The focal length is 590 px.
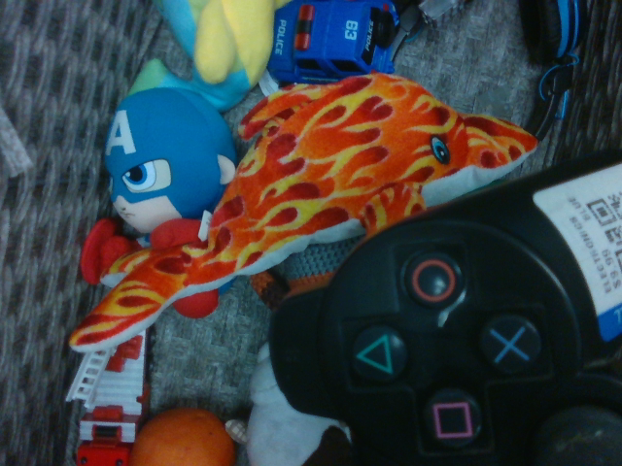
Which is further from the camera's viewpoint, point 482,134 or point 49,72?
point 482,134

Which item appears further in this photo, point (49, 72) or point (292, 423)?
point (292, 423)

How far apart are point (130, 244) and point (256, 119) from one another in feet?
0.488

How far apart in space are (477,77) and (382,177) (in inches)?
5.93

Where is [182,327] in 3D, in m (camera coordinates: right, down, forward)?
(-0.105, 0.082, 0.477)

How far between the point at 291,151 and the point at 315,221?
4.7 cm

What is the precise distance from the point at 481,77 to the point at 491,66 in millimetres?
11

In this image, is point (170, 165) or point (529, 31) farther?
point (529, 31)

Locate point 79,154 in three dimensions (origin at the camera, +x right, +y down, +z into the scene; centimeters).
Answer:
(-15.0, -4.6, 38.3)

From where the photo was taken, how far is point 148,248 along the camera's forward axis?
0.402 metres

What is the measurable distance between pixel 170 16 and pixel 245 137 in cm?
11.9

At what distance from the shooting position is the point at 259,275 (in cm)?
44.5

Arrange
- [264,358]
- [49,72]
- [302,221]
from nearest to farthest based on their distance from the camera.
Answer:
[49,72] → [302,221] → [264,358]

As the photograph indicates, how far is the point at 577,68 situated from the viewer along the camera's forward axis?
43.9 centimetres

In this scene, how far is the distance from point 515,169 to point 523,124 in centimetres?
4.0

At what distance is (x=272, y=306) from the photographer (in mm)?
434

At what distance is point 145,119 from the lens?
1.268ft

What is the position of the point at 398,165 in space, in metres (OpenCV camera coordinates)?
(0.054, -0.038, 0.370)

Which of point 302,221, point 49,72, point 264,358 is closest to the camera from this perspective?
point 49,72

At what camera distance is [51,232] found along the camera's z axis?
36.8 cm

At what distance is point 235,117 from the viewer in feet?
1.490

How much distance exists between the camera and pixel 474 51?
45.9cm

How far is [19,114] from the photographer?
0.310 meters
